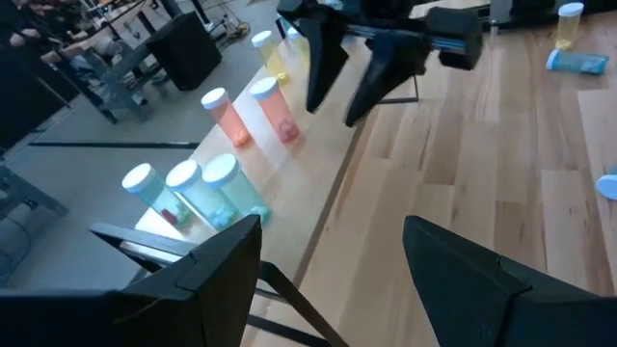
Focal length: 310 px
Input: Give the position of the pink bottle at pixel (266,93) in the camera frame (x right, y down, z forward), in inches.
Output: -1.5, -2.9, 10.9
